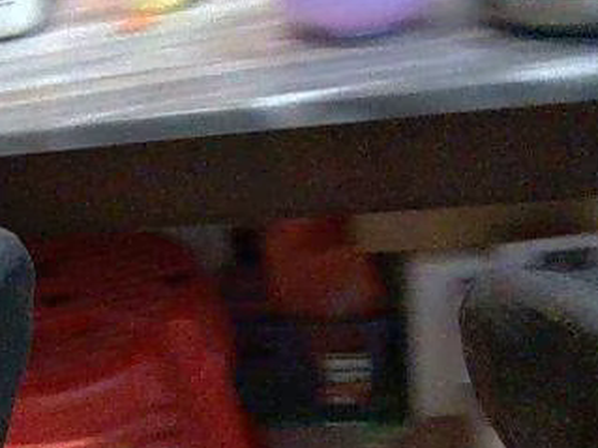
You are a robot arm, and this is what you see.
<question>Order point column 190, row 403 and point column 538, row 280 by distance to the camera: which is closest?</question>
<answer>Point column 538, row 280 is nearer the lens.</answer>
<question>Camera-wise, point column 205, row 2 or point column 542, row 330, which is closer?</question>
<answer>Point column 542, row 330, by the look of it.</answer>
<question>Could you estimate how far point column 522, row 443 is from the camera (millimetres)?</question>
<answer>Roughly 94 mm.</answer>
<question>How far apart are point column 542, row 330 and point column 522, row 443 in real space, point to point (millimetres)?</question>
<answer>14 mm</answer>
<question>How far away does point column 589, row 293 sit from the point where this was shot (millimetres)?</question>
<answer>Its depth is about 89 mm.</answer>
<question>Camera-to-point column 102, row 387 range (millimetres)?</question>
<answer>About 658 mm.</answer>
